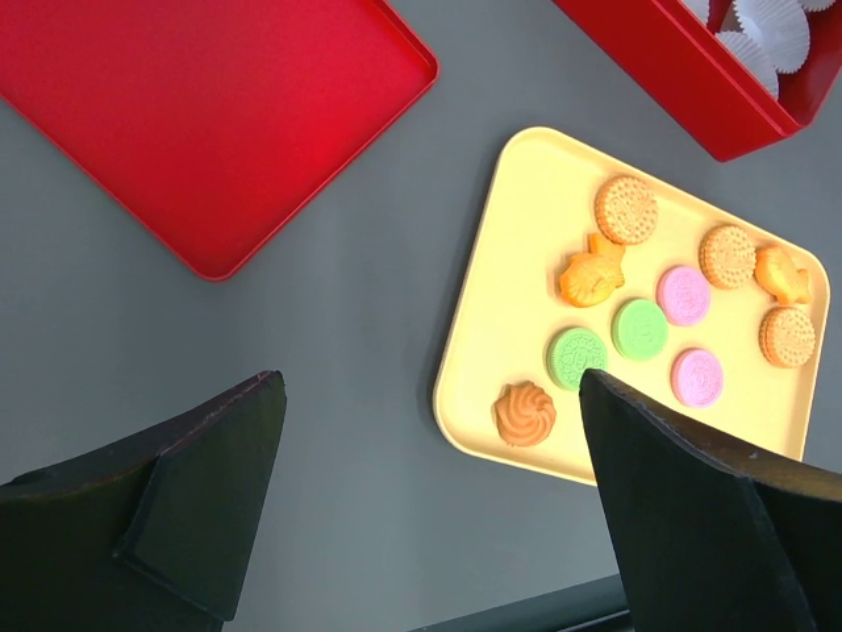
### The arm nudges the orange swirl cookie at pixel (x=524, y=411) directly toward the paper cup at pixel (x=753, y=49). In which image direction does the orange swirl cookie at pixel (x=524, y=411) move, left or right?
right

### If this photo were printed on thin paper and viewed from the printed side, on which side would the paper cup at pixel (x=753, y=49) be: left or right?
right

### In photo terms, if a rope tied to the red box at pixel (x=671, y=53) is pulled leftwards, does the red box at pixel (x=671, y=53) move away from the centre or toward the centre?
toward the centre

